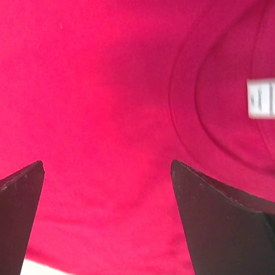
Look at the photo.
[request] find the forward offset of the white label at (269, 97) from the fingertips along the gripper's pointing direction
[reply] Approximately 4.4 centimeters.
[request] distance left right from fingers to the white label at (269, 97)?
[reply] Just about 11.7 centimeters to the right.
